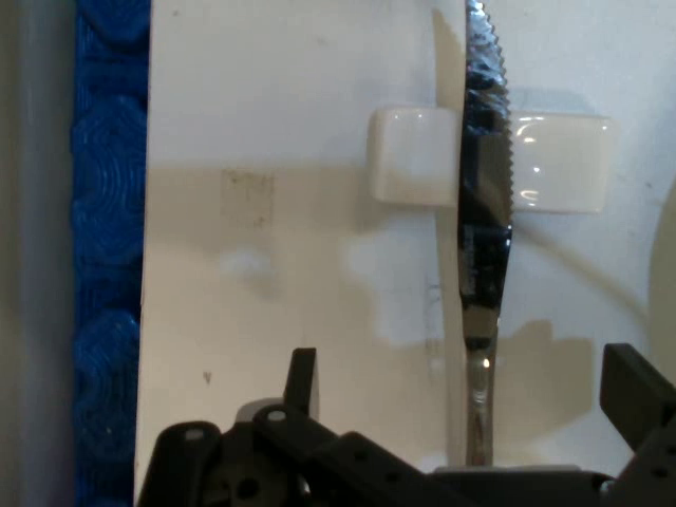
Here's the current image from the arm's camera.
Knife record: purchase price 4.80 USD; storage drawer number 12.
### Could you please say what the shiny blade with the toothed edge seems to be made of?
Shiny metal, likely steel

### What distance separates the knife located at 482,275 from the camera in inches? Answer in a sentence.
The distance between the camera and the knife located at 482,275 comes out to 8.4 inches.

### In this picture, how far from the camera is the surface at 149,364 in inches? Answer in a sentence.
The surface at 149,364 lies at roughly 9.6 inches from the camera.

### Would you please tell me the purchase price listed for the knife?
The listed purchase price for the knife is 4.80 USD.

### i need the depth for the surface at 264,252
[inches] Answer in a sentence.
The surface at 264,252 sits 9.2 inches from the camera.

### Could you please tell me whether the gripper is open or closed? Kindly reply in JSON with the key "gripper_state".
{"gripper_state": "open"}

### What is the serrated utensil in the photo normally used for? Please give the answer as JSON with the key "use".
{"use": "cutting food"}

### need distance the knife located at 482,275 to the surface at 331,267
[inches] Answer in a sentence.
The distance from the knife located at 482,275 to the surface at 331,267 is 2.2 inches.

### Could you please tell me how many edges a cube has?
Twelve edges

